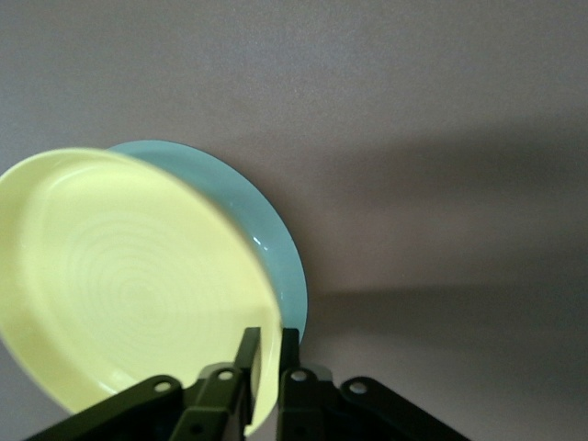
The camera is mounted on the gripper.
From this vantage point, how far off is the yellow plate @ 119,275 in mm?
202
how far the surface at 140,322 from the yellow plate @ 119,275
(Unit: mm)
31
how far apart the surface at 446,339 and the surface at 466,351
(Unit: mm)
11
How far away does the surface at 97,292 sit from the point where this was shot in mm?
210
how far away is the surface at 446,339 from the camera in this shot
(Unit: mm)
181
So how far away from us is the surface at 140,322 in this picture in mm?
208
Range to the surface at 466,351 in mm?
179
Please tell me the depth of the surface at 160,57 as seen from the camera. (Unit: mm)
183
